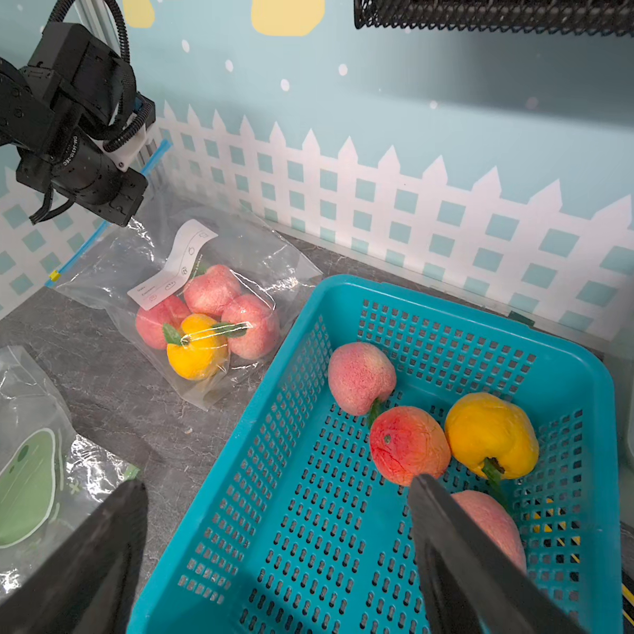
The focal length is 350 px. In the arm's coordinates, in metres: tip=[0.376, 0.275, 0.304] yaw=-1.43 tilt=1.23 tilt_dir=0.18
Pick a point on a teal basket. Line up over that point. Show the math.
Teal basket: at (270, 383)
Going straight down, the gripper lands at: (312, 620)
Error right in the picture ≈ -0.026 m
Error up in the picture ≈ 0.148 m
Picture right, in the arm's axes = (cos(yaw), sin(yaw)) = (cos(-1.43), sin(-1.43)) = (0.140, -0.990)
Picture up, in the arm's axes = (-sin(yaw), cos(yaw)) = (0.990, 0.140)
Move = error right × picture right + error up × picture up = -0.026 × (0.140, -0.990) + 0.148 × (0.990, 0.140) = (0.143, 0.046) m
New position = tip + move = (0.376, 0.275) + (0.143, 0.046) = (0.519, 0.321) m
Distance to move = √(0.143² + 0.046²) = 0.150 m
Lined up to begin with (within 0.02 m)? 0.150 ≥ 0.02, so no
